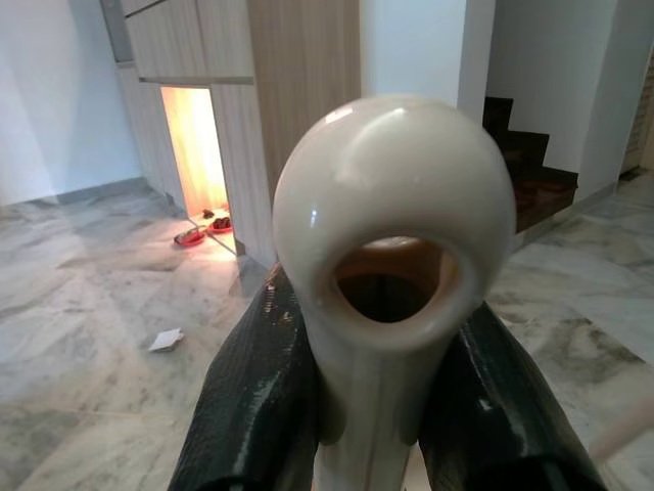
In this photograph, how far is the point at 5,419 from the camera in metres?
1.07

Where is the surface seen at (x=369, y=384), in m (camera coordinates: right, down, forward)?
(0.005, 0.021, 0.062)

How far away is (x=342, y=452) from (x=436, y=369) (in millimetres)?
28

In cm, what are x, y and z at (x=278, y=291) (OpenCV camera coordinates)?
(-1.0, 0.8, 7.3)

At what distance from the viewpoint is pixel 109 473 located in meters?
0.93

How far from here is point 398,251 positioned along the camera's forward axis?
6.3cm

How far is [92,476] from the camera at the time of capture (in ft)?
3.04

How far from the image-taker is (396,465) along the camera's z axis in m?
0.09

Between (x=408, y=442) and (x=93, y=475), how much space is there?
1122 mm

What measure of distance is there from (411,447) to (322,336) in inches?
1.70

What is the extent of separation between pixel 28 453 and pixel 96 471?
0.20 m

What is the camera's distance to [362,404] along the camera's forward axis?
0.07 metres

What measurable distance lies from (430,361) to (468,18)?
4.242ft

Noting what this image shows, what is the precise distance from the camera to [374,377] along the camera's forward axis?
61 millimetres

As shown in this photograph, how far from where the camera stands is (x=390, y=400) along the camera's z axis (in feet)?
0.21

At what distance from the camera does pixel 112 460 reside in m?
0.95

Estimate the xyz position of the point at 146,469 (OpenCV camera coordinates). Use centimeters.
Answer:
(-42.4, 50.6, 93.3)
